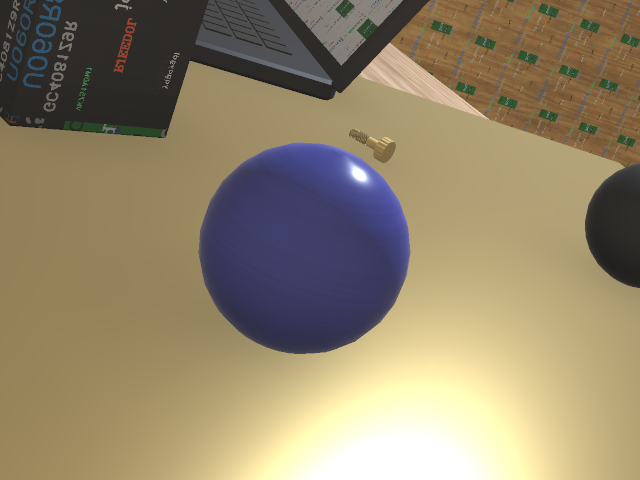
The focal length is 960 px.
Okay, how far behind the ball at 304,248 does the spot at pixel 18,73 sit (inches)? Answer: 4.1 inches
Does the camera see the spot at pixel 322,240 at a greater distance than the bolt at 379,148? (yes/no) Answer: No
Give the depth of the spot at pixel 49,93 relative to the camera. In inches, please. Answer: 13.6 inches
